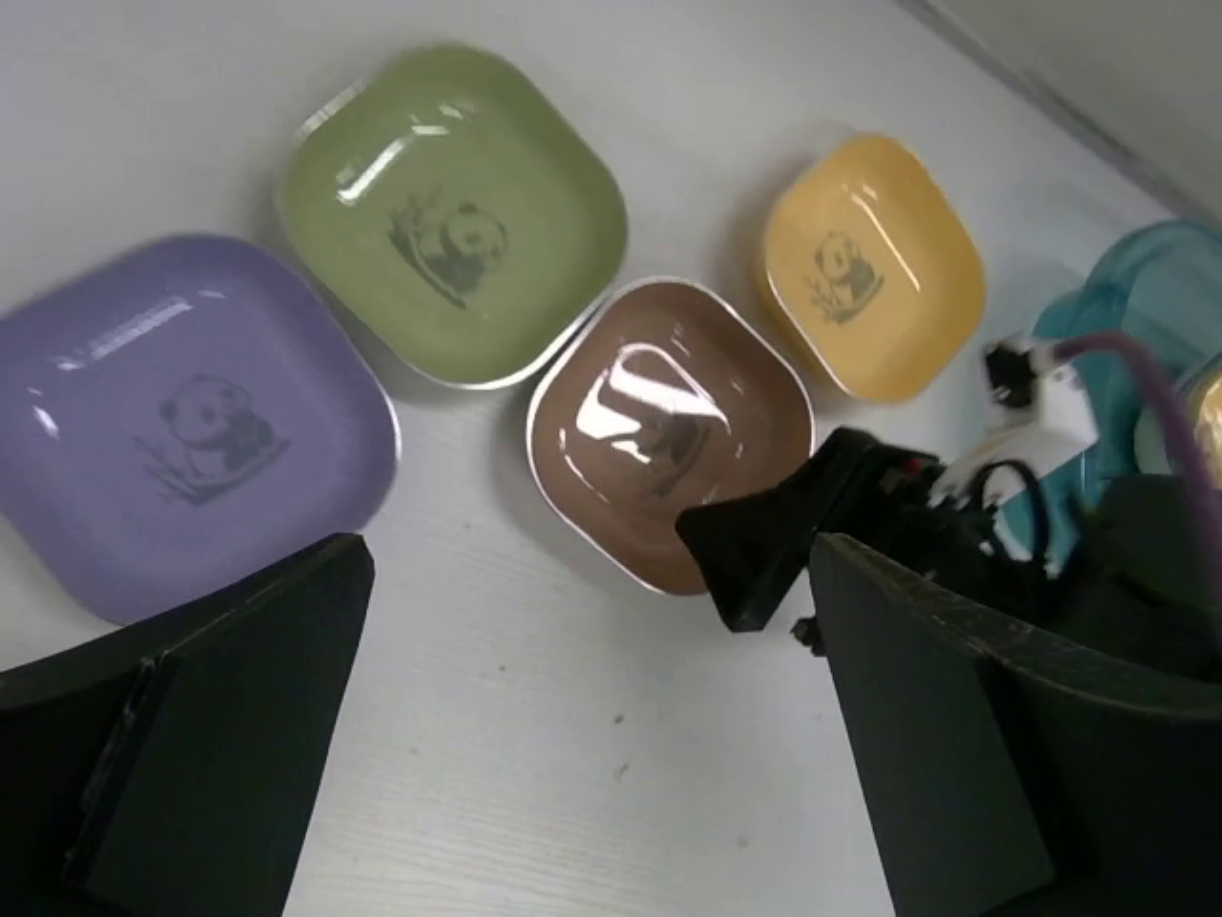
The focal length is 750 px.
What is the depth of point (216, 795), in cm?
9.4
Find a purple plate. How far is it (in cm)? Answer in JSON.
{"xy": [197, 425], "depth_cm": 32.7}
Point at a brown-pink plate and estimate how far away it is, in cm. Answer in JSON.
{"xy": [669, 411], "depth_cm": 41.4}
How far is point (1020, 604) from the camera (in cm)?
23.2
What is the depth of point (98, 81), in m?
0.321
